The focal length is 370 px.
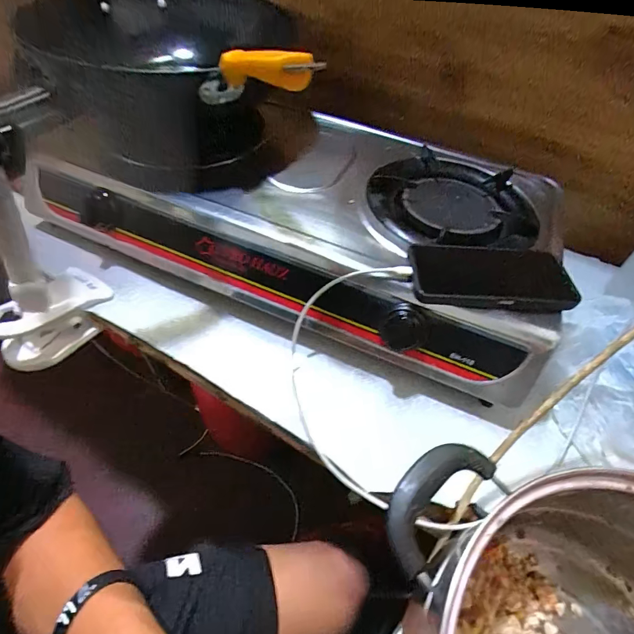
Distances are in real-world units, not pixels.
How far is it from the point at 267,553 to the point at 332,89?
622 mm

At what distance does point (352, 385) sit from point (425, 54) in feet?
1.687

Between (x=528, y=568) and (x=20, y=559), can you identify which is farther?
(x=528, y=568)

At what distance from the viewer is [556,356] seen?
15.94 inches

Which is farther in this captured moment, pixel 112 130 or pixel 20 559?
pixel 112 130

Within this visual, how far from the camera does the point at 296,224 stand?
43.3 centimetres

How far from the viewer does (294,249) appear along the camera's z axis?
42.4 centimetres

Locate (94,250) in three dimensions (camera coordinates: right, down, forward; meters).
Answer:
(-0.310, -0.092, 0.509)

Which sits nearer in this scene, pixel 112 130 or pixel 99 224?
pixel 99 224

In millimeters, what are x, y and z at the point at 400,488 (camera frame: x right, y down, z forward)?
(53, 108, 231)

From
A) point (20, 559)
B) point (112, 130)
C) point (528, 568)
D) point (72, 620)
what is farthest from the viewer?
point (112, 130)

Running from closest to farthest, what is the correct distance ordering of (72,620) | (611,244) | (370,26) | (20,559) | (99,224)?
(72,620) → (20,559) → (370,26) → (99,224) → (611,244)

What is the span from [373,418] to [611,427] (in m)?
0.247

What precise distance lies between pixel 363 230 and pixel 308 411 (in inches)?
9.23

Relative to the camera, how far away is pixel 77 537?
289mm

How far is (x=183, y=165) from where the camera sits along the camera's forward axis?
593mm

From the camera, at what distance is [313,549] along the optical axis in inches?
18.87

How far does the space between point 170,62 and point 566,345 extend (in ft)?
2.014

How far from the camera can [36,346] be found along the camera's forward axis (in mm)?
448

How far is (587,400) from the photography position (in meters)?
0.399

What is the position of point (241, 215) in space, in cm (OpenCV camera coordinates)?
(-9.0, -12.1, 43.7)

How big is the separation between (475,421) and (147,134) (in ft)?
1.988

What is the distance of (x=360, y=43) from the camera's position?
0.417 metres
